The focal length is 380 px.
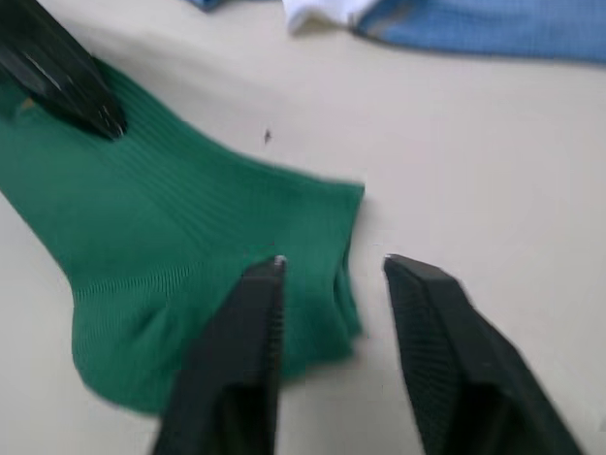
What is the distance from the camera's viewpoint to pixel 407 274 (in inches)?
3.25

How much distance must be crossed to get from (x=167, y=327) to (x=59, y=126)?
4.98 inches

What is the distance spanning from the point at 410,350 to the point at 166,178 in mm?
125

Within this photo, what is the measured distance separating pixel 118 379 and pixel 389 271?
87 millimetres

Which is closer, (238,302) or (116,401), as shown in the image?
(238,302)

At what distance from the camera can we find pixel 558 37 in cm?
19.6

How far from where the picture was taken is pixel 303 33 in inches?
8.82

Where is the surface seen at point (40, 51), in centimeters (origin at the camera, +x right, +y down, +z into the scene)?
(-11.5, -7.7, 16.6)

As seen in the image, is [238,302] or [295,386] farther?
[295,386]

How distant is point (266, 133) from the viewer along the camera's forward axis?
0.18 metres

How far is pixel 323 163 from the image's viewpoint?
0.16 metres

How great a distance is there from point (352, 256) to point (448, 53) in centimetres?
13.8

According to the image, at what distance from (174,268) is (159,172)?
5.1 cm

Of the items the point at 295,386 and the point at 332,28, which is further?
the point at 332,28

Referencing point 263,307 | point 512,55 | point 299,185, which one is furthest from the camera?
point 512,55

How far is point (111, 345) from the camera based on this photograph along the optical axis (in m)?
0.12

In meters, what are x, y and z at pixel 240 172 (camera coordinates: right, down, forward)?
(-0.026, -0.023, 0.159)

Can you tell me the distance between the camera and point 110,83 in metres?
0.19

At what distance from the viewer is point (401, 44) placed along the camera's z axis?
8.15 inches

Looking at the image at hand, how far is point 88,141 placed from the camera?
0.18 meters

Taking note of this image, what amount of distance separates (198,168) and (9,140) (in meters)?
0.10

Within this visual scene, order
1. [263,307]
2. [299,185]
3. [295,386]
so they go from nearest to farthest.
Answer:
[263,307], [295,386], [299,185]

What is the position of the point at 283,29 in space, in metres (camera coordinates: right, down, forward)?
(-0.012, -0.119, 0.228)
